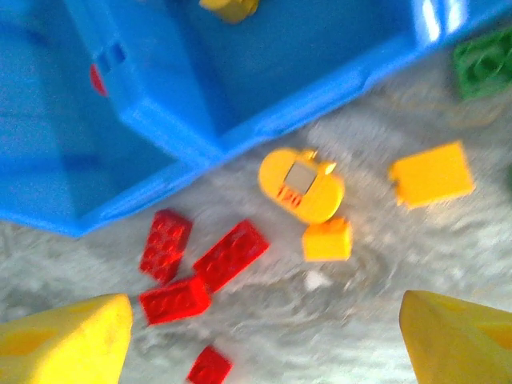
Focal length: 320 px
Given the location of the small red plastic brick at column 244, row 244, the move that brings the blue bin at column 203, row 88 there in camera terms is 3 cm to the right, 12 cm down and 3 cm forward.
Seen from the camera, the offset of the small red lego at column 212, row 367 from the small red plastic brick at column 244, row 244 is 3 cm to the left, 12 cm down and 3 cm forward.
